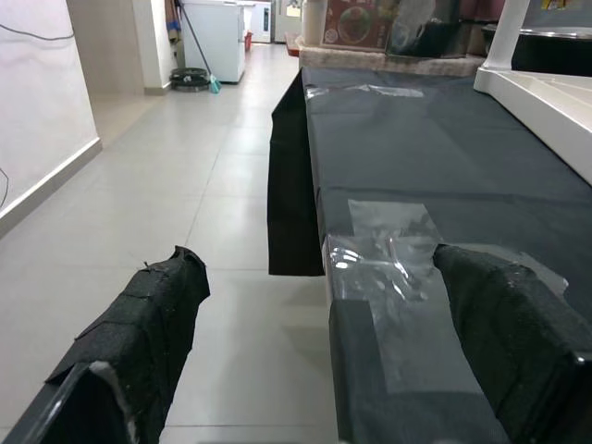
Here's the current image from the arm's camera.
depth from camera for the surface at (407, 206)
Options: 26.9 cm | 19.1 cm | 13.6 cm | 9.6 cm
26.9 cm
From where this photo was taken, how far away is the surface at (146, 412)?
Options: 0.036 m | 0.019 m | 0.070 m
0.070 m
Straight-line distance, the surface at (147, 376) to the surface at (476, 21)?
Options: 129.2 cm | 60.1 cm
129.2 cm
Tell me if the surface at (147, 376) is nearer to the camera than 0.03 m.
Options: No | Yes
No
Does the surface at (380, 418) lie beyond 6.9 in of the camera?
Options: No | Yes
No
